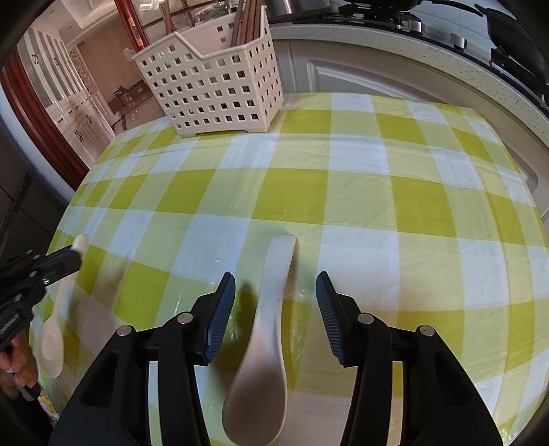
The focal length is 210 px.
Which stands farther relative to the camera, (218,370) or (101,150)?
(101,150)

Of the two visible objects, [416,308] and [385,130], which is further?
[385,130]

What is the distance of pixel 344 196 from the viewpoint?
16.2 cm

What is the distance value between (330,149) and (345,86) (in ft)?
1.226

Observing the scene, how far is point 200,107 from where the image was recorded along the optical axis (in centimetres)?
21.7

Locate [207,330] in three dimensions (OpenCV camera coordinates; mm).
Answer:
(-27, 41, 74)

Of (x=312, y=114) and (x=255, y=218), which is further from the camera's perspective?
(x=312, y=114)

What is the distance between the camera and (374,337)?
65 mm

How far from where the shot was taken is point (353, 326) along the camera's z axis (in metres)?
0.075

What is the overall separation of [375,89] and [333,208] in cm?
39.8

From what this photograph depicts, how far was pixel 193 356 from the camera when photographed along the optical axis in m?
0.064

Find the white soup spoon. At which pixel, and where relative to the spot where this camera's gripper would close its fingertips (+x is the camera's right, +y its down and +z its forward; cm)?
(266, 347), offset (-0.7, 3.0, -2.6)

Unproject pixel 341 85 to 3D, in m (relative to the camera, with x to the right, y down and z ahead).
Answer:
(0.164, -0.355, 0.426)

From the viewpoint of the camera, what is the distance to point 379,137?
0.193 meters

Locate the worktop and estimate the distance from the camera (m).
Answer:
(377, 191), 0.158 m

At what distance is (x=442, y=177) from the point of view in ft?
0.501

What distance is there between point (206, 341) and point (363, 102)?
30.8cm

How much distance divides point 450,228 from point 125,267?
0.962 feet

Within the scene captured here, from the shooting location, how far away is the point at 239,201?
179mm
